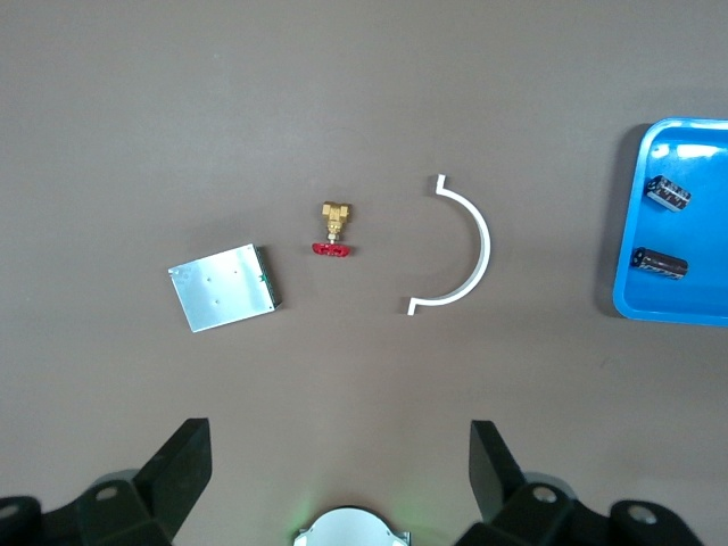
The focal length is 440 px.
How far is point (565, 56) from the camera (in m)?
0.563
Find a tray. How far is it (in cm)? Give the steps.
Pixel: (686, 150)
Endpoints: (670, 118), (670, 321)
Span in pixels = 321 - 118 = 203 px
True span ~ 26.4 cm
Depth = focal length * true span / span in pixels = 440 * 26.4 / 203 = 57.2 cm
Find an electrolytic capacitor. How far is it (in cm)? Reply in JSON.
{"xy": [651, 261], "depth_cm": 58.0}
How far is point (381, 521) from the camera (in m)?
0.711
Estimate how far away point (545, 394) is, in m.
0.658
